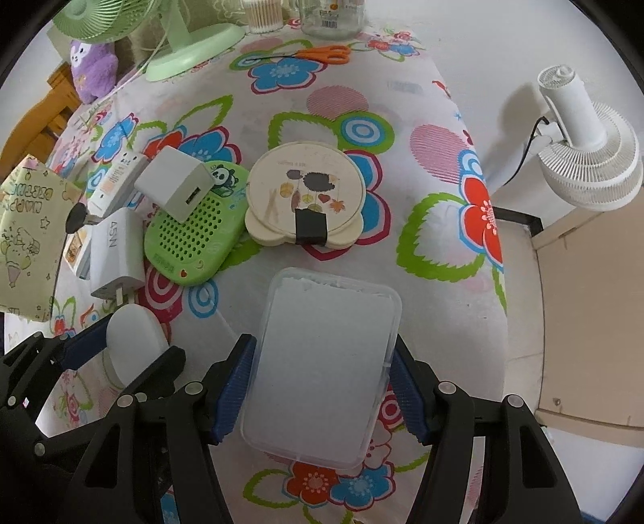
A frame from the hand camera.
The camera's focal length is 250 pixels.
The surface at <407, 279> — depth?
14.2 cm
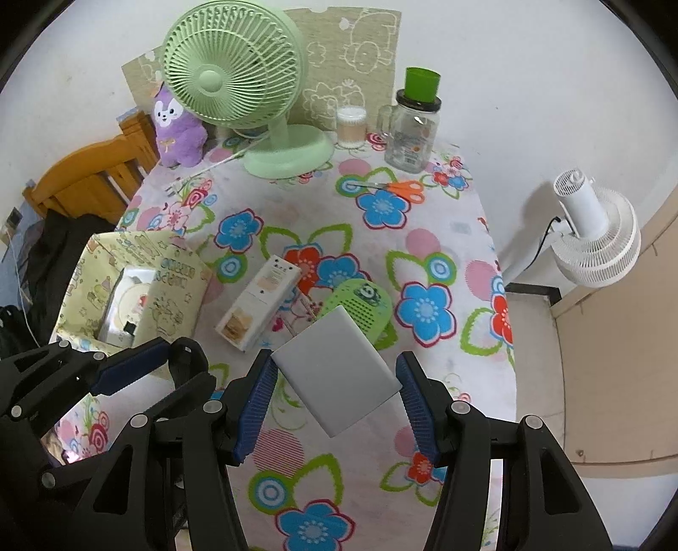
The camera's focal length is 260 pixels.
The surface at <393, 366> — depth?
28.1 cm
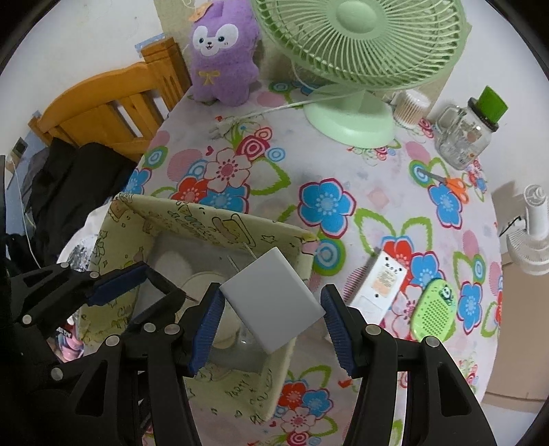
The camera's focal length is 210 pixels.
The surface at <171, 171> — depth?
29.6 cm
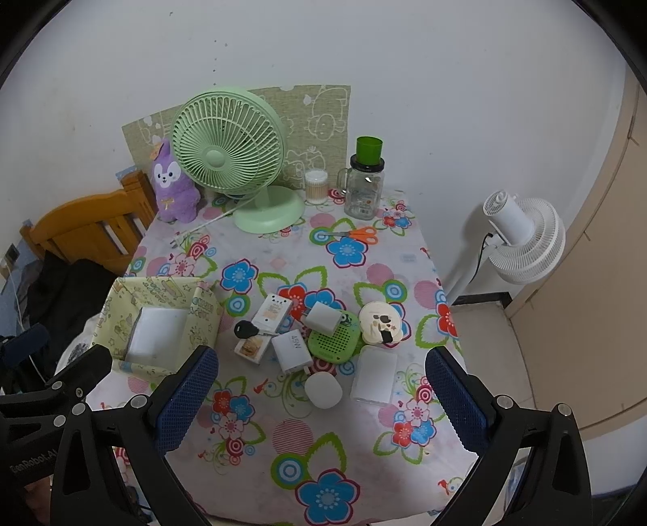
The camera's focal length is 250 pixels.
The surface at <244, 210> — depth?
56.2 cm
